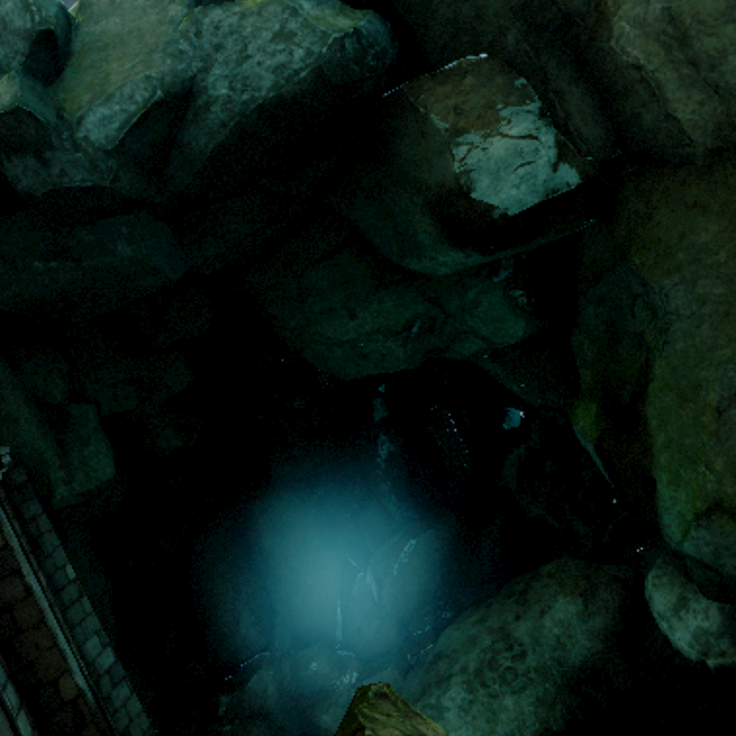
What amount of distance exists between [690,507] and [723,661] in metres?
2.09

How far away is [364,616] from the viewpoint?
23252 mm

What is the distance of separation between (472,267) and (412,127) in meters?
3.22

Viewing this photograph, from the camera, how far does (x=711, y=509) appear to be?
8877 mm

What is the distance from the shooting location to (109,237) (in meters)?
10.1

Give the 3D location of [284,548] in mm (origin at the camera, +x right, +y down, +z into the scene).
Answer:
(-2860, 5825, 21899)

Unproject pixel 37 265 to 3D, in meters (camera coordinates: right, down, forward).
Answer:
(-5.65, -1.79, 10.18)

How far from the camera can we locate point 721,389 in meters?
8.77

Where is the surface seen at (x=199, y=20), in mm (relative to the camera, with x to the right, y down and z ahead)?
(-2672, -5495, 8949)

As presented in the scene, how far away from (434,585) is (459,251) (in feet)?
52.4

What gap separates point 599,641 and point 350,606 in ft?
40.5

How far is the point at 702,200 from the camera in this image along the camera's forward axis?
8.62 meters

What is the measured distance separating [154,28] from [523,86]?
587 cm

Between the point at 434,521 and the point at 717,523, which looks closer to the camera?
the point at 717,523

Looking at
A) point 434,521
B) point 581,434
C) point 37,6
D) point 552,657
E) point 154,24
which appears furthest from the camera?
point 434,521

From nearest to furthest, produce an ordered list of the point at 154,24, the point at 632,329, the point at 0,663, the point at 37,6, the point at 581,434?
the point at 0,663
the point at 37,6
the point at 154,24
the point at 632,329
the point at 581,434

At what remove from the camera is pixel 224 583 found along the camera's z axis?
21.0 meters

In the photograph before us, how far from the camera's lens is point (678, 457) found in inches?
364

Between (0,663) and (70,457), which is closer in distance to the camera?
(0,663)

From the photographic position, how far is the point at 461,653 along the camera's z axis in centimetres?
1471

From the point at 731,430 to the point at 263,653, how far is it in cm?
1770

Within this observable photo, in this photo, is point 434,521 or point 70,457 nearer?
point 70,457

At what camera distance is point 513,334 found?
12.6 m
